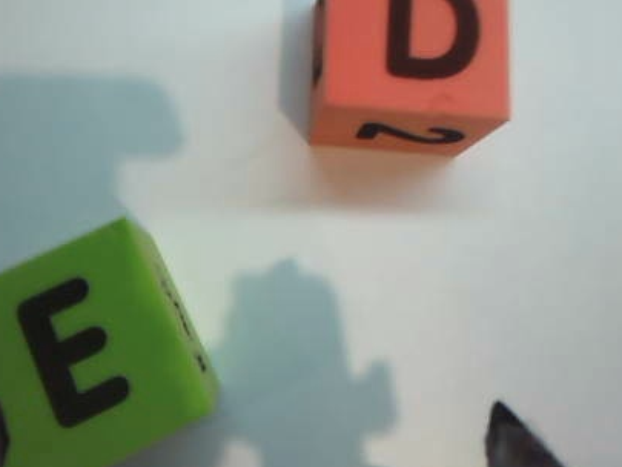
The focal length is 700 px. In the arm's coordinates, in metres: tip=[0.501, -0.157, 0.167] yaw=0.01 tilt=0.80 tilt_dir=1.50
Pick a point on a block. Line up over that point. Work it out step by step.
Block: pixel (80, 338)
Spot straight below the gripper: (244, 386)
Gap right in the picture: about -0.039 m
Gap up in the picture: about 0.012 m
Picture right, in the arm's axes = (cos(yaw), sin(yaw)) = (cos(0.01), sin(0.01)) = (1.000, 0.010)
Picture up, in the arm's axes = (-sin(yaw), cos(yaw)) = (-0.010, 1.000)
Move = gap right * picture right + gap up * picture up = -0.039 * (1.000, 0.010) + 0.012 * (-0.010, 1.000) = (-0.039, 0.012) m
Goal = tip + move = (0.501, -0.157) + (-0.039, 0.012) = (0.462, -0.145) m
Length of the move = sqrt((-0.039)^2 + 0.012^2) = 0.041 m
Lined up before moving (within 0.02 m)? 0.041 >= 0.02, so no
